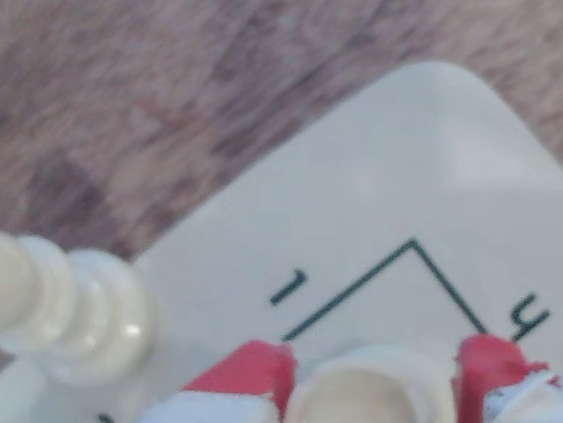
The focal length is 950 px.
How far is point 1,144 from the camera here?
0.510 feet

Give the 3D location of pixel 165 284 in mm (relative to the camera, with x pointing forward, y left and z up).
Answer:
(142, 18, -11)

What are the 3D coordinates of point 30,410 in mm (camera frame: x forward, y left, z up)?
(143, 41, -32)

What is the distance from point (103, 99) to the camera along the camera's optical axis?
15.2 cm

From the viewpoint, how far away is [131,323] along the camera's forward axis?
0.136 m

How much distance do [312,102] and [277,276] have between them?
0.027 metres

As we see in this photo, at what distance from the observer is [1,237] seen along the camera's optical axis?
11.2 cm

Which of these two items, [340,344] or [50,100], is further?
[50,100]

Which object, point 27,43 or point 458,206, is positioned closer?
point 458,206

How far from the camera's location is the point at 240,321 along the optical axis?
0.138 metres

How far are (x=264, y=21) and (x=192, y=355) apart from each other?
5.3cm

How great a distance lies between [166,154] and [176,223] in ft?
0.037

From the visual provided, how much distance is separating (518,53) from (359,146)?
2.8cm

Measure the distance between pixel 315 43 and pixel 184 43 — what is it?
2.2 cm

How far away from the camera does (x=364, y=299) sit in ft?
0.441

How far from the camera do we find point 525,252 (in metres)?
0.130

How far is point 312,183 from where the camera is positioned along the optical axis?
0.140m

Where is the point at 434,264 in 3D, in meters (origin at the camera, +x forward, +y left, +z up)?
(0.133, -0.022, -0.008)

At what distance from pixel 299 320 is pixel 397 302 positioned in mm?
14

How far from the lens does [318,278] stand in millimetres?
137
